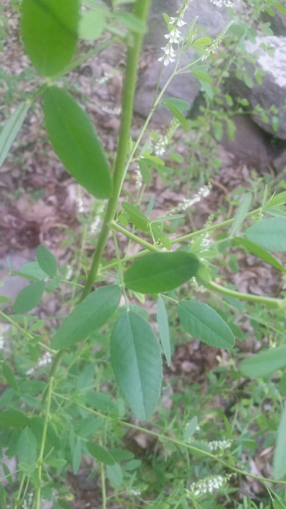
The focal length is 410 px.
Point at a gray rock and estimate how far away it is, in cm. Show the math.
Position in the image: (250, 143)
Endpoints: (232, 118), (266, 166)
Span in the image = sqrt((266 - 232)^2 + (166 - 118)^2) = 59 px
Real span ≈ 10.2 cm
Depth = focal length * real span / span in the image = 410 * 10.2 / 59 = 70.9 cm
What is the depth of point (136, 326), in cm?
17.9
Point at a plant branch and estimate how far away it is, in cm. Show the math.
Position in the image: (174, 241)
Endpoints: (100, 272), (260, 210)
Span in the image = sqrt((260 - 100)^2 + (272 - 210)^2) = 172 px
Real span ≈ 8.3 cm
Depth = focal length * real span / span in the image = 410 * 8.3 / 172 = 19.8 cm
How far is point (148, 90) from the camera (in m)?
0.676
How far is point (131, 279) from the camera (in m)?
0.182
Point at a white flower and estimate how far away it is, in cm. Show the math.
Position in the image: (207, 485)
Endpoints: (186, 493), (232, 474)
Span in the image = sqrt((232 - 186)^2 + (493 - 474)^2) = 50 px
Real span ≈ 4.0 cm
Depth = focal length * real span / span in the image = 410 * 4.0 / 50 = 32.8 cm
